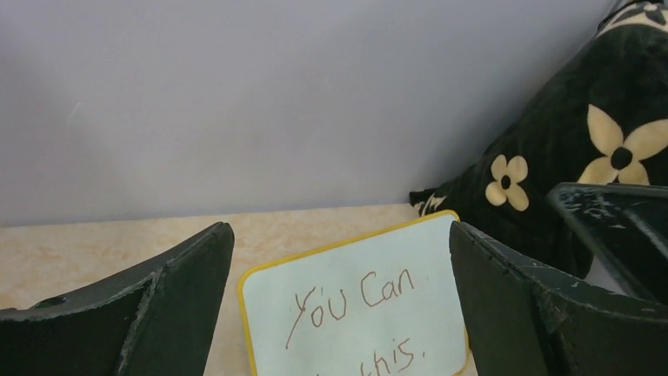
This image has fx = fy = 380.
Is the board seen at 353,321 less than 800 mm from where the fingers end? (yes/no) yes
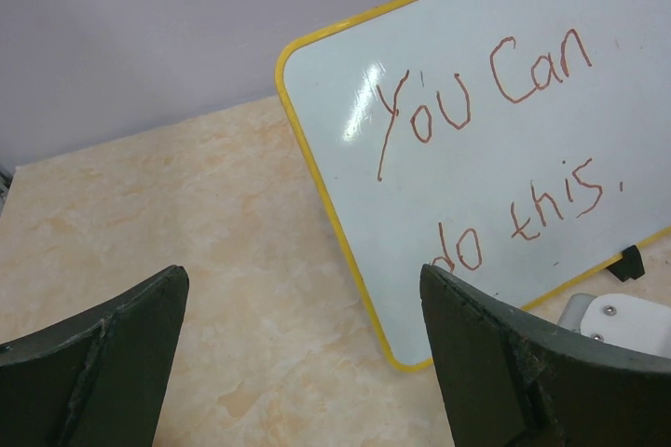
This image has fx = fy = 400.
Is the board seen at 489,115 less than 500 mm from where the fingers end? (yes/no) yes
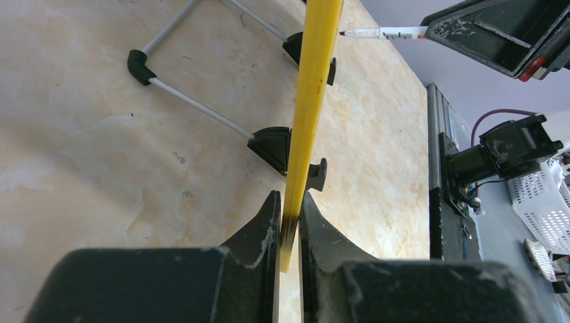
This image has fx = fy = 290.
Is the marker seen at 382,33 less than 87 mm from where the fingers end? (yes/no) no
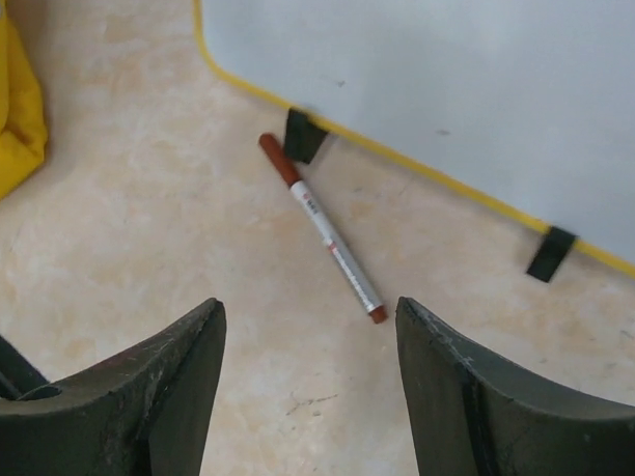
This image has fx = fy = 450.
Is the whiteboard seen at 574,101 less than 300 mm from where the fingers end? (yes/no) yes
